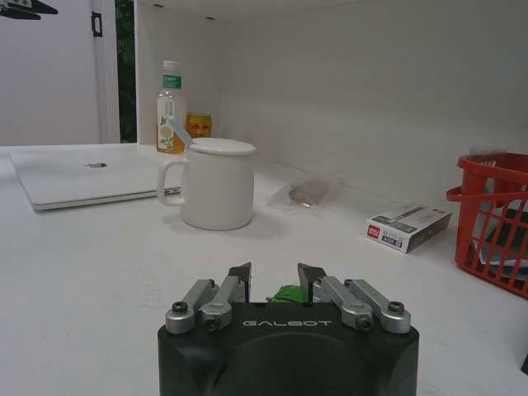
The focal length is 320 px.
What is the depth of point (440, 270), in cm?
34.4
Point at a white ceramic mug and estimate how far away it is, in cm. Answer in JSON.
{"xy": [215, 201], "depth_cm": 37.4}
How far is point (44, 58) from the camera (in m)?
2.000
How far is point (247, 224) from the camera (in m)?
0.414
